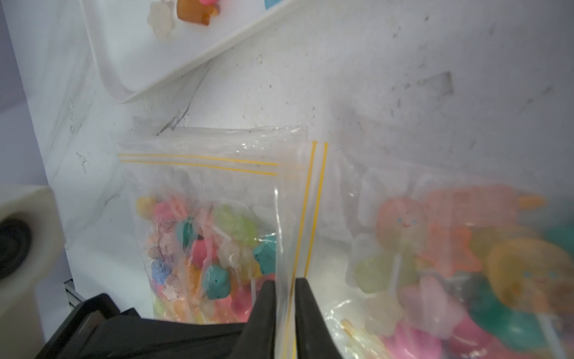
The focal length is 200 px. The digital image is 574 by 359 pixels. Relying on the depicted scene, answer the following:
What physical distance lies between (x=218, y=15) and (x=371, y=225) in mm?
140

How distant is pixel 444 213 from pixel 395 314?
0.049 metres

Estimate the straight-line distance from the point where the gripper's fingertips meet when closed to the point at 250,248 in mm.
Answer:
47

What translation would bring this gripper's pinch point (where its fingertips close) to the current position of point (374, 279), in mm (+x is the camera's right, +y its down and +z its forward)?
(44, -4, 2)

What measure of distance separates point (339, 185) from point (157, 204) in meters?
0.164

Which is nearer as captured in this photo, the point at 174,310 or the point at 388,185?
the point at 388,185

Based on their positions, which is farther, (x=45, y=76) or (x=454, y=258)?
(x=45, y=76)

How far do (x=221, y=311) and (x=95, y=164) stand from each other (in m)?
0.235

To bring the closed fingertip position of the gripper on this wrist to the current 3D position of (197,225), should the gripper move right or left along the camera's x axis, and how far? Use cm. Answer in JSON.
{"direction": "left", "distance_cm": 6.8}

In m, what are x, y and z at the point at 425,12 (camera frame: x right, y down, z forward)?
(0.057, -0.060, 0.080)

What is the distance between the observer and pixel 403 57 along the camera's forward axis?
0.280 feet

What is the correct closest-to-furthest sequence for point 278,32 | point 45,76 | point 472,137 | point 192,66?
point 472,137 < point 278,32 < point 192,66 < point 45,76

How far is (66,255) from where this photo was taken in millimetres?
380

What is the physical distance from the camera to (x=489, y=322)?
3.00 inches

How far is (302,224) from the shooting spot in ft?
0.365

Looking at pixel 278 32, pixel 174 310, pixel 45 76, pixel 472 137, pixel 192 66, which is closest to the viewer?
pixel 472 137

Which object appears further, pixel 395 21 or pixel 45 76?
pixel 45 76

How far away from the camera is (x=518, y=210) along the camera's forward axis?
0.077 meters

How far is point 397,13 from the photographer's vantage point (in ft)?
0.275

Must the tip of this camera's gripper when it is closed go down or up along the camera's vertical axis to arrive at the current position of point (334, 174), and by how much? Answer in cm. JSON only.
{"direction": "up", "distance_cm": 5.1}

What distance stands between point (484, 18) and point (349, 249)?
10.0cm

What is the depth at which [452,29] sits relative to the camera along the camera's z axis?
7.7cm

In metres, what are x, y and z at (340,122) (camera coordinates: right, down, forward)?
(0.029, -0.025, 0.102)

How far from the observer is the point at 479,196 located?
3.21 inches

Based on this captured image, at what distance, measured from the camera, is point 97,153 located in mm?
240

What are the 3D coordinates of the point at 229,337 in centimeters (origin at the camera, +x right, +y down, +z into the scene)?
(-2.6, 7.2, 9.6)

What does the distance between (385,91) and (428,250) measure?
6.7 centimetres
